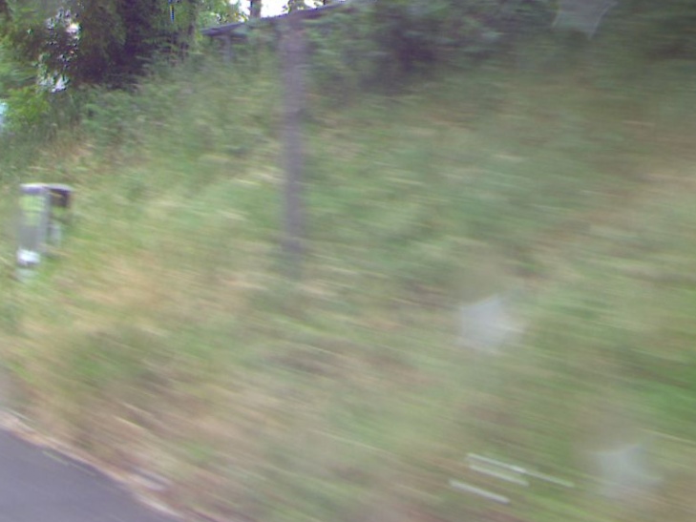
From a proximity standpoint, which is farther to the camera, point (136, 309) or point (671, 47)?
point (671, 47)

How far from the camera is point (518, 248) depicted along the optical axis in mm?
6077

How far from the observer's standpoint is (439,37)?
34.6 ft

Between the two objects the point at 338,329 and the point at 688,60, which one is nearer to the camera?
the point at 338,329

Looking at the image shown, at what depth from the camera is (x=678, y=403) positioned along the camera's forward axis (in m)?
4.07

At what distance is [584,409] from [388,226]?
216 cm

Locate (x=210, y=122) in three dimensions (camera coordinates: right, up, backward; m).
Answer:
(-1.54, 1.48, -10.41)

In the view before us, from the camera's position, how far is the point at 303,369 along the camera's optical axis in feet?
17.9

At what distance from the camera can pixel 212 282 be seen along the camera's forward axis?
6431 mm

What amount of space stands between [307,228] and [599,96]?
8.86 ft

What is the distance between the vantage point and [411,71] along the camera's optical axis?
10640 mm

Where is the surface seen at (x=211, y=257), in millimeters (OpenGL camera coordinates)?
(-1018, 29, -6944)

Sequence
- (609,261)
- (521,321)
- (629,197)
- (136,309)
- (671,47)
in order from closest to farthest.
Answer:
(521,321) → (609,261) → (136,309) → (629,197) → (671,47)

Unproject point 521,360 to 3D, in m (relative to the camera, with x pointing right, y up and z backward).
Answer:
(0.79, -0.43, -4.34)

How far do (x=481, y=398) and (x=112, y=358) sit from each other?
93.6 inches

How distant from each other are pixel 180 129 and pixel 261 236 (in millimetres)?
4508

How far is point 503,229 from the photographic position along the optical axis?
6.26 meters

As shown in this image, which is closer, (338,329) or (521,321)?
(521,321)

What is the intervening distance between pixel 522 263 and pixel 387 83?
4956mm

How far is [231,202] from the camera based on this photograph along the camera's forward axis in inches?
304

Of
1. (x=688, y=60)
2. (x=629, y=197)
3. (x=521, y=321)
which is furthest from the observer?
(x=688, y=60)

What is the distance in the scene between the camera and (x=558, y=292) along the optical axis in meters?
4.96

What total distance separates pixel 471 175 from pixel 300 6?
200 cm
